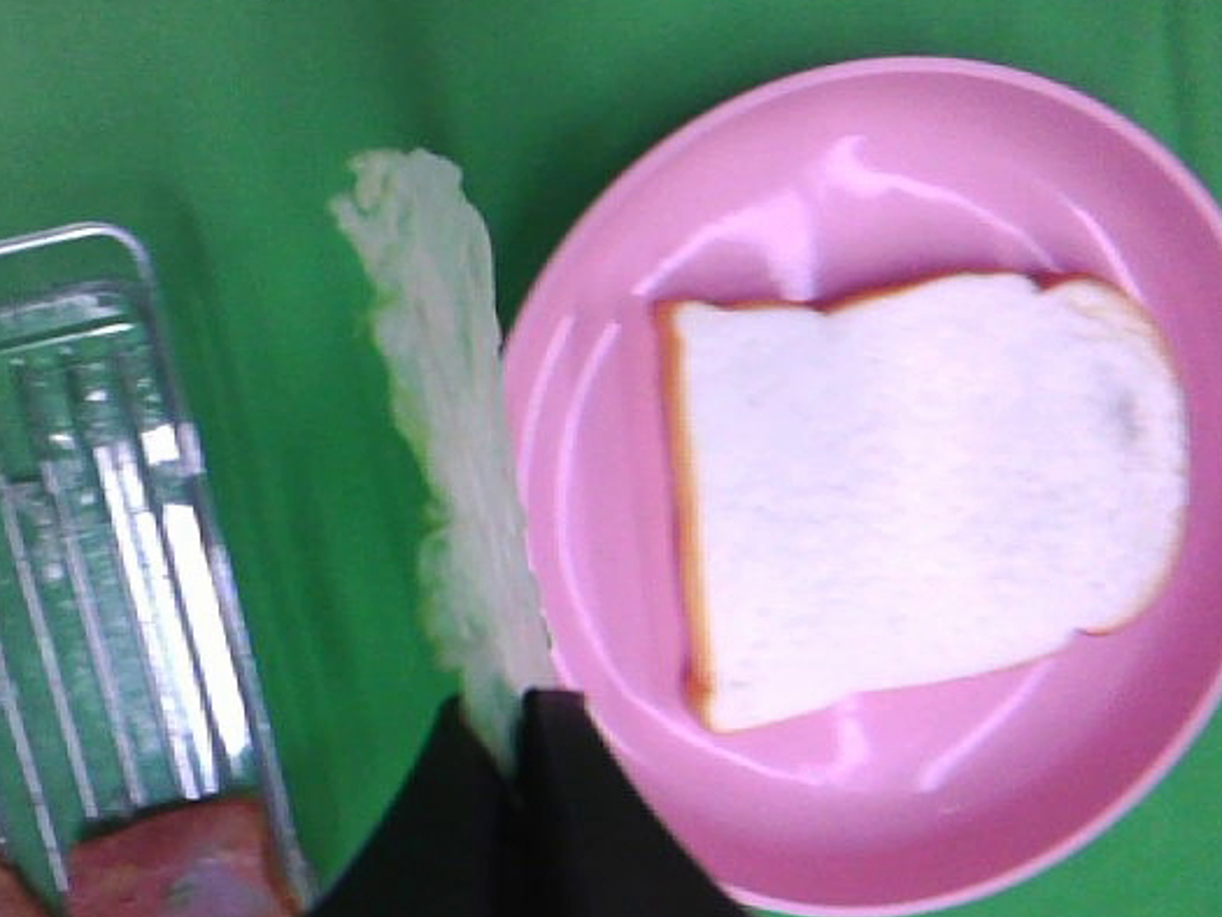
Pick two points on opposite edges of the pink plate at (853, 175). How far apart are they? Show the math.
Real size ~ 20.6 cm
Opposite edges: (881, 61), (881, 915)
Size in the image = 915 - 61 = 854 px
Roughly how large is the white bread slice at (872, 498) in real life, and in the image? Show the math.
Real size ~ 13.2 cm
Opposite edges: (678, 518), (1185, 468)
Size in the image = sqrt((1185 - 678)**2 + (518 - 468)**2) = 509 px
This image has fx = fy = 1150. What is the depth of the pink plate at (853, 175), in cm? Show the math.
Distance = focal length * real size / size in the image = 1150 * 20.6 / 854 = 27.7 cm
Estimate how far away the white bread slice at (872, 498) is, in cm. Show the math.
Distance = focal length * real size / size in the image = 1150 * 13.2 / 509 = 29.8 cm
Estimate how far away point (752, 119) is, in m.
0.266
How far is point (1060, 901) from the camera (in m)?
0.336
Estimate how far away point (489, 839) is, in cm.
8.9
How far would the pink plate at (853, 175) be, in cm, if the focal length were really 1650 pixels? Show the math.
Distance = focal length * real size / size in the image = 1650 * 20.6 / 854 = 39.8 cm
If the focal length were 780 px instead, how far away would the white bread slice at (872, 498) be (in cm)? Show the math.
Distance = focal length * real size / size in the image = 780 * 13.2 / 509 = 20.2 cm
